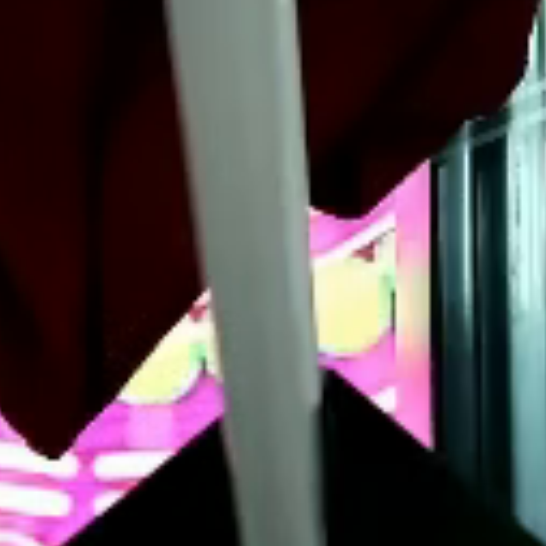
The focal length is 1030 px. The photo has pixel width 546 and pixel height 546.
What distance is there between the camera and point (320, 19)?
0.344m

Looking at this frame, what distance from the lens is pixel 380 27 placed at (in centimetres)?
34.5

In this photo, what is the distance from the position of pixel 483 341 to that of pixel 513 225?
4.5 cm

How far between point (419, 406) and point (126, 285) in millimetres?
116

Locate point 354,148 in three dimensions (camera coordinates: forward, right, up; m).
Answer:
(0.357, 0.028, 0.043)

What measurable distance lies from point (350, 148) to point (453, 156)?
0.048m

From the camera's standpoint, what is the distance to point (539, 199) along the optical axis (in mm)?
387

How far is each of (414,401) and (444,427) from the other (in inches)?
0.60

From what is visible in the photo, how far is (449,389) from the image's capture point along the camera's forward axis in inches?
14.81

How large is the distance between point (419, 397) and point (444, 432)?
16mm

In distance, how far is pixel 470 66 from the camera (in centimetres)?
35.4

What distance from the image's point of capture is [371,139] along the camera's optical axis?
35.7 centimetres

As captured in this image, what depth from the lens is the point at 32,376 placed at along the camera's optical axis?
32.1 cm

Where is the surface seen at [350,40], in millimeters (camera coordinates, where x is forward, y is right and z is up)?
(342, 26, 77)

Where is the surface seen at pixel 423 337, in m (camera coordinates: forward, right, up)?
(0.374, 0.054, -0.023)

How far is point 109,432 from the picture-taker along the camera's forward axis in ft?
1.131

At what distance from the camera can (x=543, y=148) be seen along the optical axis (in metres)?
0.388

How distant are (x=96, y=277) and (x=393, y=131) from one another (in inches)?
4.49
